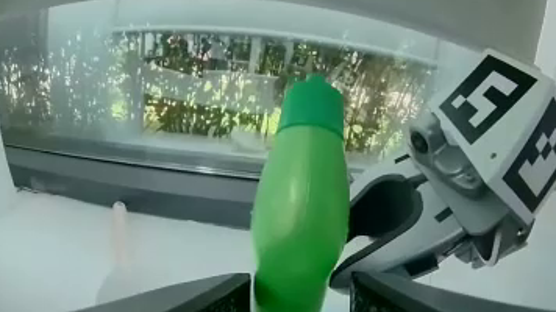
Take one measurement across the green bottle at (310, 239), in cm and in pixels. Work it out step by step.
Physical span ≈ 3.7 cm
Edge pixels: (252, 236), (344, 242)
Apparent span = √((344 − 252)² + (242 − 236)²) = 92 px
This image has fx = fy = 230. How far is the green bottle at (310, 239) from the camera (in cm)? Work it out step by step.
Distance = focal length × physical span ÷ apparent span = 230 × 3.7 ÷ 92 = 9.2 cm
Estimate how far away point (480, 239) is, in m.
0.122
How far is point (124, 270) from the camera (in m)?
0.239
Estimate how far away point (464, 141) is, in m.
0.112
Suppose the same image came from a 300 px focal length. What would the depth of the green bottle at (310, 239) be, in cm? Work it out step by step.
Distance = focal length × physical span ÷ apparent span = 300 × 3.7 ÷ 92 = 12.1 cm
